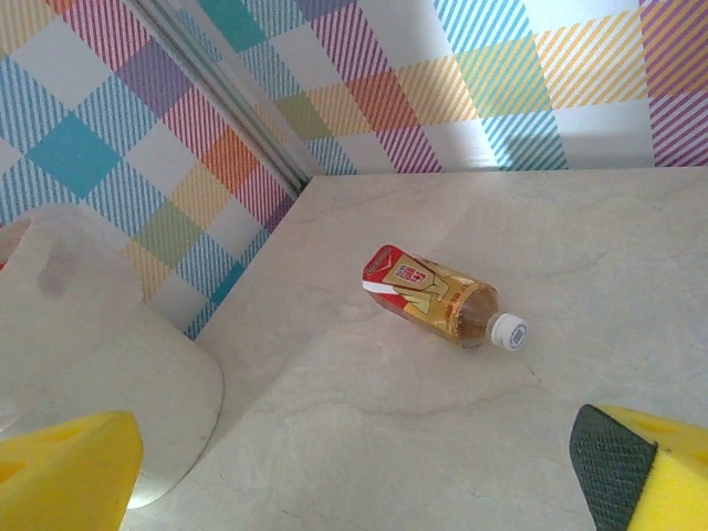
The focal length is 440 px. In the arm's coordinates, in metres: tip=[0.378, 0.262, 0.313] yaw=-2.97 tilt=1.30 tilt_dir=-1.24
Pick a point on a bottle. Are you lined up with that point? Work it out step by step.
Bottle: pixel (437, 297)
Where the gripper would land if lowered straight down: below the picture
Offset right in the picture ≈ -0.037 m
Offset up in the picture ≈ 0.237 m
Picture right, in the arm's axes = (cos(yaw), sin(yaw)) = (cos(-2.97), sin(-2.97)) = (-0.985, -0.171)
Picture up, in the arm's axes = (-sin(yaw), cos(yaw)) = (0.171, -0.985)
Move = offset right × picture right + offset up × picture up = -0.037 × (-0.985, -0.171) + 0.237 × (0.171, -0.985) = (0.077, -0.227) m
Target = tip + move = (0.378, 0.262) + (0.077, -0.227) = (0.455, 0.035) m
Length of the move = √(0.077² + (-0.227)²) = 0.240 m
Lined up (within 0.02 m)? 0.240 ≥ 0.02, so no
